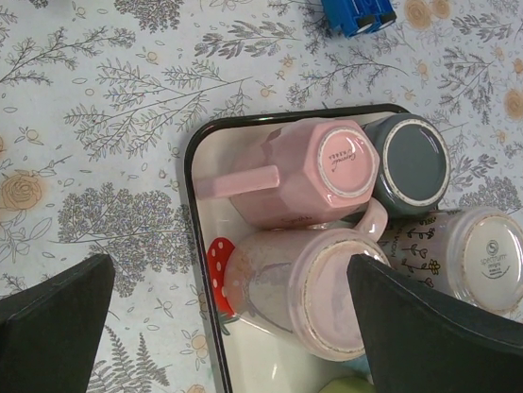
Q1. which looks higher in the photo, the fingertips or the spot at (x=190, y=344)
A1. The fingertips.

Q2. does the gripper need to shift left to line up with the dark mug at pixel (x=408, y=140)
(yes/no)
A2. No.

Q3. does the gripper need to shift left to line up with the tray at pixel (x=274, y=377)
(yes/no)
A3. No.

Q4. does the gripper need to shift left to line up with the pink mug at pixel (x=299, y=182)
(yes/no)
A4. No.

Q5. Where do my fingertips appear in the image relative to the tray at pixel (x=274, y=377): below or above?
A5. Above.

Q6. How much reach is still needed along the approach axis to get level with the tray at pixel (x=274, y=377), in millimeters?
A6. 33

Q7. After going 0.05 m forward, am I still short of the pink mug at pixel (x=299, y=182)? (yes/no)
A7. Yes.

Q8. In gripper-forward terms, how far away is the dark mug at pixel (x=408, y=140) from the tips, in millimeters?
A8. 168

